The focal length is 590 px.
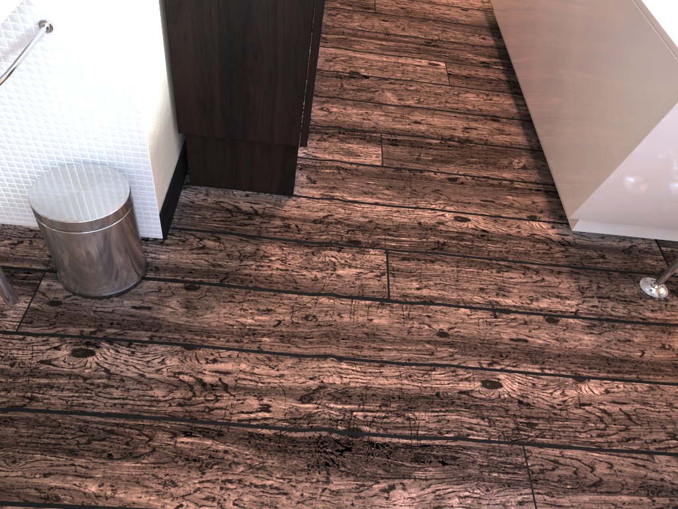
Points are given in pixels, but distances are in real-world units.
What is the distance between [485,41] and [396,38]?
45 cm

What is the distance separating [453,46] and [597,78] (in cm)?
119

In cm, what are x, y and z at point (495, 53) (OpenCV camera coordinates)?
(73, -105, 274)

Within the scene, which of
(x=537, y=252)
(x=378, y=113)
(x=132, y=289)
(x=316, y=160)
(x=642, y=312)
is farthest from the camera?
(x=378, y=113)

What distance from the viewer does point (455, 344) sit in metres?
1.54

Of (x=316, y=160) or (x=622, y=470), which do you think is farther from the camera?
(x=316, y=160)

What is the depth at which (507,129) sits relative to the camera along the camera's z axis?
229 centimetres

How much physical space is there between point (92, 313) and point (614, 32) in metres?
1.57

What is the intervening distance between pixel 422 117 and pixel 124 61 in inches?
51.7

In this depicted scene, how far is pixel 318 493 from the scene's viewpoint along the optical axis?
1.25 meters

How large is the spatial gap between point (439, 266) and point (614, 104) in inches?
24.9

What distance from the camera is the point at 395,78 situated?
96.7 inches

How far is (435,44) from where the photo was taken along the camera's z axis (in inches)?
107

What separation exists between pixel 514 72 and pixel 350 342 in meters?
1.74

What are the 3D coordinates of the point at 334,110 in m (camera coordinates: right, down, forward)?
(-0.02, -0.64, 2.23)

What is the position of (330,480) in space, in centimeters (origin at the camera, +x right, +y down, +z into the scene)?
(-2, 44, 127)

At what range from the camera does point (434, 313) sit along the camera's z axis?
160 centimetres

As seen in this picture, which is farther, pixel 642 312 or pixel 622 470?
pixel 642 312

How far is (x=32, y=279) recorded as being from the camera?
151cm

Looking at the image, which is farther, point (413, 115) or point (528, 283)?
point (413, 115)

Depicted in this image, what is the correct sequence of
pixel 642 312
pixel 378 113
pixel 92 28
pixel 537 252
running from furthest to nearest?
pixel 378 113 > pixel 537 252 > pixel 642 312 > pixel 92 28

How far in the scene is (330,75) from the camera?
94.8 inches

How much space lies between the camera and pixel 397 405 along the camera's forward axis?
1.40 metres
